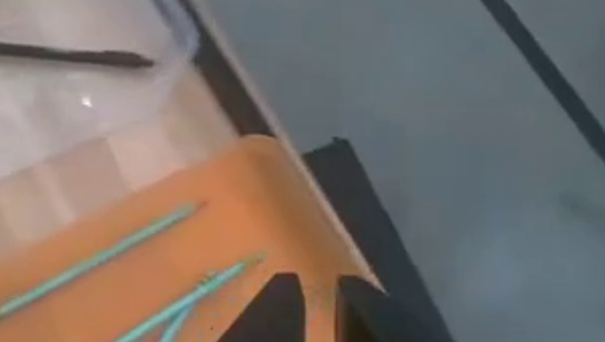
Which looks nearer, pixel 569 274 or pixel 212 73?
pixel 212 73

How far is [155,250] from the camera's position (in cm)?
47.4

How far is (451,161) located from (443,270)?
0.282m

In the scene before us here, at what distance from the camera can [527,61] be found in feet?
6.028

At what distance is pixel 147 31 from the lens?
544 mm

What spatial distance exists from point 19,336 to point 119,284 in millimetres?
77

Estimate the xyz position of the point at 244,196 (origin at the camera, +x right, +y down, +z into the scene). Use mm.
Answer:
(-47, 20, 507)

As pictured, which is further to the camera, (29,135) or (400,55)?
(400,55)

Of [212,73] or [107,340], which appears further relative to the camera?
[212,73]

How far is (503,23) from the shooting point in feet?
6.136

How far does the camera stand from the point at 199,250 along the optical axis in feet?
1.588

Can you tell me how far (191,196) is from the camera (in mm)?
498

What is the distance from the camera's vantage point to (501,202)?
1628 millimetres

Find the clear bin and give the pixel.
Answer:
(145, 19)

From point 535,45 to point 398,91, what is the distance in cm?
47.1

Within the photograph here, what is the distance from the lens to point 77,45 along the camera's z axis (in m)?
0.521

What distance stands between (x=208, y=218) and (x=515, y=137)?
137.5 cm

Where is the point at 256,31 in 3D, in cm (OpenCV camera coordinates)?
(-11.8, -34.1, 161.4)
